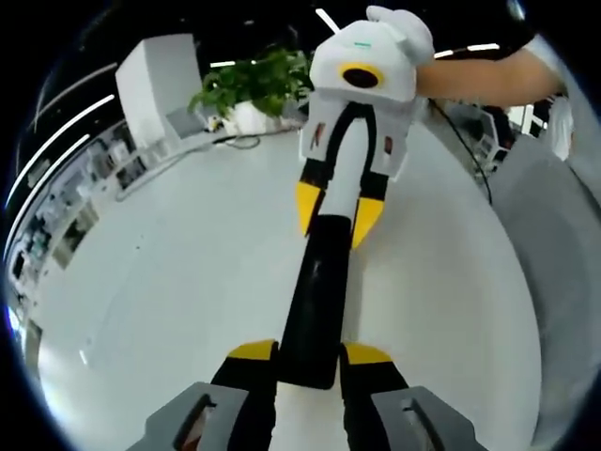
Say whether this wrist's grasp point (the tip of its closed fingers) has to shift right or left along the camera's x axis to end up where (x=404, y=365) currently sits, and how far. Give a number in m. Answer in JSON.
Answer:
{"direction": "right", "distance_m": 0.077}

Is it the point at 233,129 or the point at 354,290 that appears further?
the point at 233,129

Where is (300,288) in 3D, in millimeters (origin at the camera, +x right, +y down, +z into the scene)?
(-8, 32, 136)

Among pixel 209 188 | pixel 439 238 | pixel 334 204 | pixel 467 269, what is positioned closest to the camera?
pixel 467 269

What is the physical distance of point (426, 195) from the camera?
267 mm

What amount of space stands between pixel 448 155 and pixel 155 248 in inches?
25.40

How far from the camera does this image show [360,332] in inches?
6.02

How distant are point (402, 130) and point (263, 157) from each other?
1.181 ft

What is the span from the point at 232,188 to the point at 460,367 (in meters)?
0.414

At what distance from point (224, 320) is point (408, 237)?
0.218 metres

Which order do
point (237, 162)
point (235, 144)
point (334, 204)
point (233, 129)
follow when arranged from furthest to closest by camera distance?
point (233, 129), point (235, 144), point (237, 162), point (334, 204)

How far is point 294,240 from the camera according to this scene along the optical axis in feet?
0.763

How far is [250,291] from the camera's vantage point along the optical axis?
19.2 cm

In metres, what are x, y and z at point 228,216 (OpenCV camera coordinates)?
(-0.125, -0.040, 0.282)

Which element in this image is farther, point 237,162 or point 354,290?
point 237,162

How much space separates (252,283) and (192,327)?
82 millimetres

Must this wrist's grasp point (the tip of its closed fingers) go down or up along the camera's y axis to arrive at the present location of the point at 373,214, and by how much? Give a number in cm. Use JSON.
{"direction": "up", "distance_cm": 7.4}

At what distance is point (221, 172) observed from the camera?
405 millimetres

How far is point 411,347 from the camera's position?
136mm

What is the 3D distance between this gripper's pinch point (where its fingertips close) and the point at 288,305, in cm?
5.6

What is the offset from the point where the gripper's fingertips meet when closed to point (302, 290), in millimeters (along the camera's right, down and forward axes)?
(-3, -18, 11)

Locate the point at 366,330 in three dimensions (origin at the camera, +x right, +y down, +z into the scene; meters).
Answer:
(0.046, 0.073, 0.153)

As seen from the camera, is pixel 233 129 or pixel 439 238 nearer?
pixel 439 238

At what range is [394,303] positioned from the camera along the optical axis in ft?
0.543

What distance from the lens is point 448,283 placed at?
0.168 metres

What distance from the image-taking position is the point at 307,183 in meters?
0.167

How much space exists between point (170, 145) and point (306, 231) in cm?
308.4
